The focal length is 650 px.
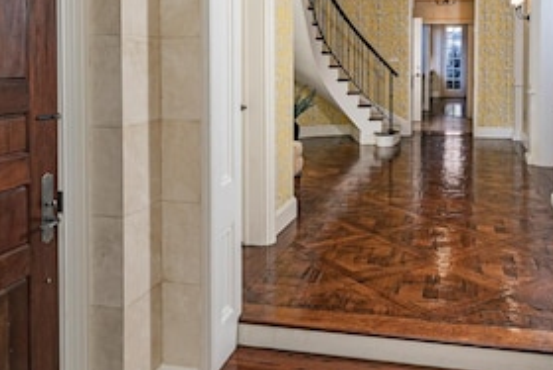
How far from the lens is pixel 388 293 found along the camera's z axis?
11.6 feet

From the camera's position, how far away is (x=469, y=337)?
9.53 ft

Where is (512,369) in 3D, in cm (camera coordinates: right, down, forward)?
(104, 80, 278)

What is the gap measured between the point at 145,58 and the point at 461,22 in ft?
44.1

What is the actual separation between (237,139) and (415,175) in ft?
14.0

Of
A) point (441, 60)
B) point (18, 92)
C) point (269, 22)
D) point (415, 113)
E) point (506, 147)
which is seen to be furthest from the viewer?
point (441, 60)

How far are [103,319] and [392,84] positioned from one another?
28.6 ft

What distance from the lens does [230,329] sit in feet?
10.2

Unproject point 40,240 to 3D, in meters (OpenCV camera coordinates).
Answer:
(-0.85, 0.20, 2.48)

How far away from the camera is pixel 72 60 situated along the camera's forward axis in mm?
2507

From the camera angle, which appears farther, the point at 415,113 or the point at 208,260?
the point at 415,113

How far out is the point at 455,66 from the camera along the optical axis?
771 inches

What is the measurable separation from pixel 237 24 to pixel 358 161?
514 cm

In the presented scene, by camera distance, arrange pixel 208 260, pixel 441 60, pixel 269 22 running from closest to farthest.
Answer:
pixel 208 260 → pixel 269 22 → pixel 441 60

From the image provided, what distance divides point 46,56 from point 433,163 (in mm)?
6297

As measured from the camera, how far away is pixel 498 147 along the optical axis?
939 cm

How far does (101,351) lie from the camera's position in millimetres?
2669

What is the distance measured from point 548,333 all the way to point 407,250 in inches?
59.8

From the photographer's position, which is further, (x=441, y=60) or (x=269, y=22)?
(x=441, y=60)

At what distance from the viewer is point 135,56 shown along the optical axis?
8.49 ft

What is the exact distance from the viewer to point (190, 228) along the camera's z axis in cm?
281

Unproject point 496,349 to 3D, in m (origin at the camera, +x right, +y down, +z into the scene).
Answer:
(0.97, 0.72, 2.80)

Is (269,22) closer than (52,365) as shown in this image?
No
